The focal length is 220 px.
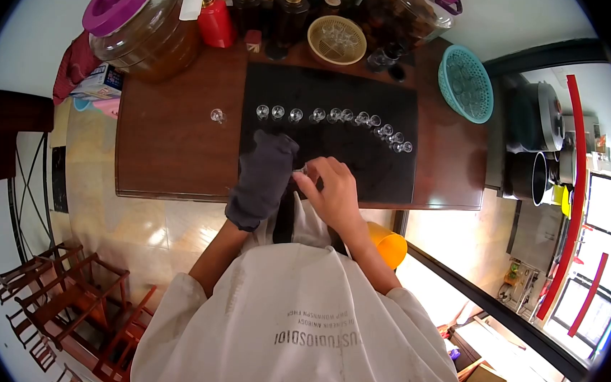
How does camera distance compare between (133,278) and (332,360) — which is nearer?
(332,360)

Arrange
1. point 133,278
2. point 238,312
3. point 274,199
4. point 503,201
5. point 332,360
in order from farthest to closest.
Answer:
1. point 503,201
2. point 133,278
3. point 274,199
4. point 238,312
5. point 332,360

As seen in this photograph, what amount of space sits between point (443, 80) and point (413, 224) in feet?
4.377

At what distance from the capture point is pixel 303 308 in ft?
0.767

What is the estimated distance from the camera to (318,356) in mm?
176

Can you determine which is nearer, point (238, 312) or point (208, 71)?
point (238, 312)

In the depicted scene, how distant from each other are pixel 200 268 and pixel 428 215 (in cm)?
176.8

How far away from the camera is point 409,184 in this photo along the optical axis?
656mm

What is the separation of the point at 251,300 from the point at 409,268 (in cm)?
162.0

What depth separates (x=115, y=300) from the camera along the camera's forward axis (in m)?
1.060

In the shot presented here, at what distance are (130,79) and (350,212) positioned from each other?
2.352 feet

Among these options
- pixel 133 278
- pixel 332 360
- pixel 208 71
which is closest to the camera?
pixel 332 360

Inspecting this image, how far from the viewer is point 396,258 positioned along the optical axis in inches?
47.41

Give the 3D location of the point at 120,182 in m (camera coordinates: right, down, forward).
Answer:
(-0.555, -0.030, 0.495)

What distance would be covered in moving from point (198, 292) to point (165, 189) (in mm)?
357

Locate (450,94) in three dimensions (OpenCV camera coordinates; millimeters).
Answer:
(466, -310, 548)

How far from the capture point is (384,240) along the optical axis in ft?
4.032

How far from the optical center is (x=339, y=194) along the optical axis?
1.037 feet

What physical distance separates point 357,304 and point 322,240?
14.2 cm

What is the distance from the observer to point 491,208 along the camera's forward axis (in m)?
1.600

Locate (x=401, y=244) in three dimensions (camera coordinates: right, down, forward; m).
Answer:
(0.566, 0.309, 1.184)

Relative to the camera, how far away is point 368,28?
472 mm

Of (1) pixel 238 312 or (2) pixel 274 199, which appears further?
(2) pixel 274 199
